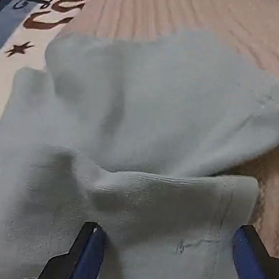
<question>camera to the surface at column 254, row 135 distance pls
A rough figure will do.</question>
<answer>Around 12 cm.</answer>
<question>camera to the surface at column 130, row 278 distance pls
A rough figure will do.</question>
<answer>Around 12 cm.</answer>
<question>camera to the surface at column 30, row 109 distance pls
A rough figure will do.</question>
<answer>Around 16 cm.</answer>
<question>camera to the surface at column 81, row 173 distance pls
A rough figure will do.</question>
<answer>Around 12 cm.</answer>
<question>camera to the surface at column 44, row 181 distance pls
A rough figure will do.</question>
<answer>Around 12 cm.</answer>
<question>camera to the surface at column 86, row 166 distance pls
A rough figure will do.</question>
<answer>Around 12 cm.</answer>
